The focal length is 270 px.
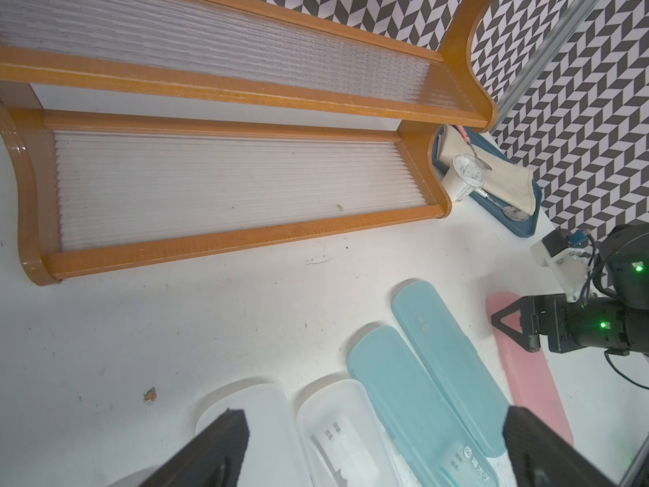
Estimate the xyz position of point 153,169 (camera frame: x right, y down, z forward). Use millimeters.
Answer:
(-193, -79, 352)

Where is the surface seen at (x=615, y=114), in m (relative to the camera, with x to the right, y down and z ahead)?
(0.631, -0.266, 0.525)

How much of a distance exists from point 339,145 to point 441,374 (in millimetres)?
362

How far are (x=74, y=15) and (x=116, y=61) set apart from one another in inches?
2.01

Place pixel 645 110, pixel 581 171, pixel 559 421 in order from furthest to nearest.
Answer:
pixel 581 171 > pixel 645 110 > pixel 559 421

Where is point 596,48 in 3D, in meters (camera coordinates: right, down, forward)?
(0.593, -0.403, 0.543)

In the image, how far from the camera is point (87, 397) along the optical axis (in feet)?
0.792

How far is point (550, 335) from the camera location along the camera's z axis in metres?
0.300

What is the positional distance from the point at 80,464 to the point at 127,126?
315 mm

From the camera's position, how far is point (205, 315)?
0.966ft

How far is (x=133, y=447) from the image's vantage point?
0.759 ft

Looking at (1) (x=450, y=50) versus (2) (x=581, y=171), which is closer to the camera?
(1) (x=450, y=50)

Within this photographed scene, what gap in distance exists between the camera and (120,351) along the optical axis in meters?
0.262

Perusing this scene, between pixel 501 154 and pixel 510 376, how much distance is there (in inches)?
20.44

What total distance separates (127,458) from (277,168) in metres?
0.325

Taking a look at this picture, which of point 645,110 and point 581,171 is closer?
point 645,110

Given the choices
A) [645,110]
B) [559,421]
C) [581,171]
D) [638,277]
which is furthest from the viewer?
[581,171]

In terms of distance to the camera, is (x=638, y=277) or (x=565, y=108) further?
(x=565, y=108)

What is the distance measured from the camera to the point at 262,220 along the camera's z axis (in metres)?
0.356

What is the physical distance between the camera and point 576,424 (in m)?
0.340

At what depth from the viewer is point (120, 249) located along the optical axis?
0.283m

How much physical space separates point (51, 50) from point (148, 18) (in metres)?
0.083

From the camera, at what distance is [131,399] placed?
247mm
